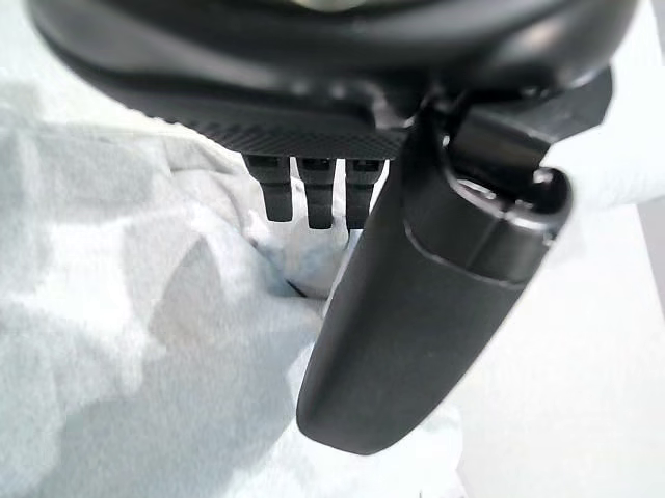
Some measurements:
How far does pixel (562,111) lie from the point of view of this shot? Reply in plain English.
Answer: The camera is separated from pixel (562,111) by 48 millimeters.
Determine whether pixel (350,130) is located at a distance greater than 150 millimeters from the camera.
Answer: No
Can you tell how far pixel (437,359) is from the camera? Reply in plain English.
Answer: Relative to the camera, pixel (437,359) sits at a depth of 62 millimeters.
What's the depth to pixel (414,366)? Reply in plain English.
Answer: The camera is separated from pixel (414,366) by 63 millimeters.
